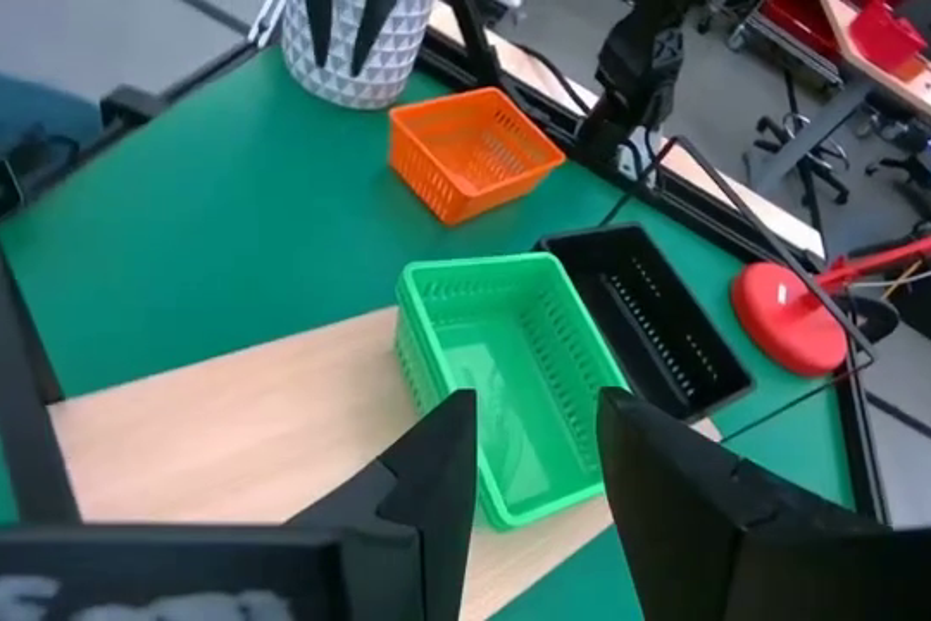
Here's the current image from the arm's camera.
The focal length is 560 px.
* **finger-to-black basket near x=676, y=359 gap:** 34.9 centimeters
